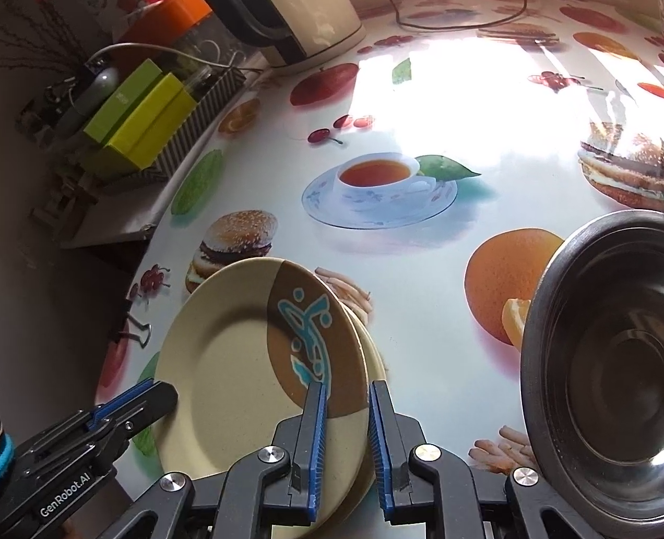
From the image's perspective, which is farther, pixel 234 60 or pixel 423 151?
pixel 234 60

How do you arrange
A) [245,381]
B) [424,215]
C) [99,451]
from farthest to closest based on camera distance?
[424,215] > [245,381] > [99,451]

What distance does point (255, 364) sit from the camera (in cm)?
15.5

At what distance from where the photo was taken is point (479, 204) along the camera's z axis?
0.167m

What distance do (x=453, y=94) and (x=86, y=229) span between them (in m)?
0.760

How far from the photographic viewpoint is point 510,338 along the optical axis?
129mm

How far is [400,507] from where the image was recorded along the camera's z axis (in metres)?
0.058

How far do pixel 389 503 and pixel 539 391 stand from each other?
0.203 feet

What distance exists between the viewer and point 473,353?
5.29 inches

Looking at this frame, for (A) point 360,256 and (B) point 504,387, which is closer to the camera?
(B) point 504,387

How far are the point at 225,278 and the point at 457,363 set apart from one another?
128 mm

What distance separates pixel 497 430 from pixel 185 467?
172mm

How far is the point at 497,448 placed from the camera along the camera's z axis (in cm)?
11.0

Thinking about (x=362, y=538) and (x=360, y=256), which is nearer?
(x=362, y=538)

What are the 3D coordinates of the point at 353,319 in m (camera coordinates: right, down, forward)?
(0.009, 0.022, 0.139)

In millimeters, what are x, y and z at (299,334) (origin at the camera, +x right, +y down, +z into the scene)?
(-15, 29, 142)

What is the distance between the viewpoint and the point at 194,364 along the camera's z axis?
17.8cm

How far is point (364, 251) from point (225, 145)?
0.251m

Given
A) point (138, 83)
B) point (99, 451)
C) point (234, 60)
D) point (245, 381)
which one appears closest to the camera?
point (99, 451)

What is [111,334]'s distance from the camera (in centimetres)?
30.1

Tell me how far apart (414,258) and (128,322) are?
0.292 m

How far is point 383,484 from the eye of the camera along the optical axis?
0.212ft

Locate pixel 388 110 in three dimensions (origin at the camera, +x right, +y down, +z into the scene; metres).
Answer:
(0.045, -0.133, 0.242)
